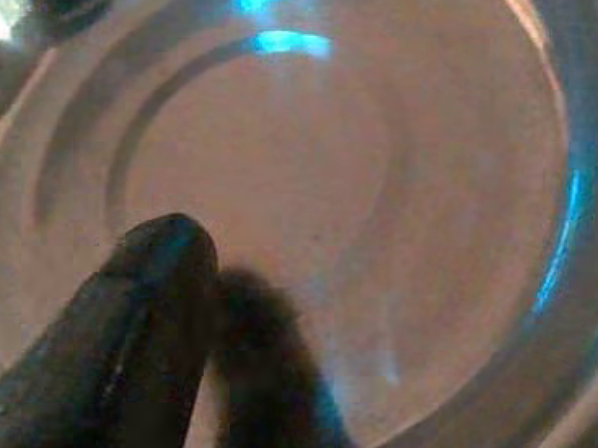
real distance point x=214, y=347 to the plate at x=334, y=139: 1.7 inches
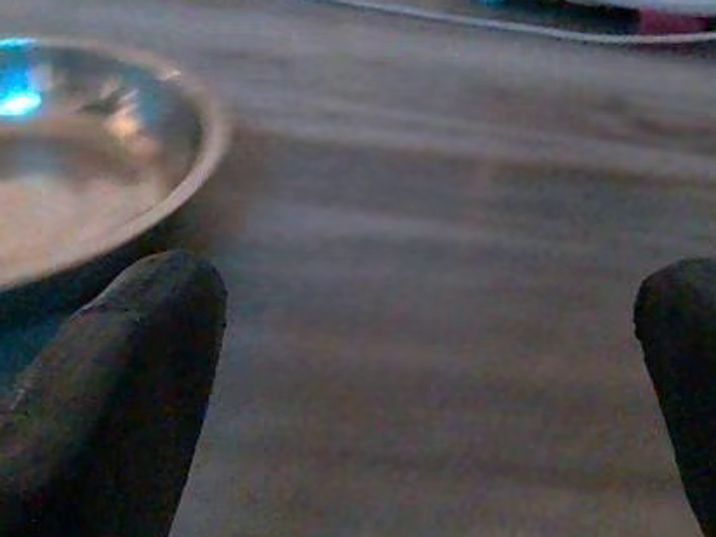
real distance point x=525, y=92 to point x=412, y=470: 7.7 inches
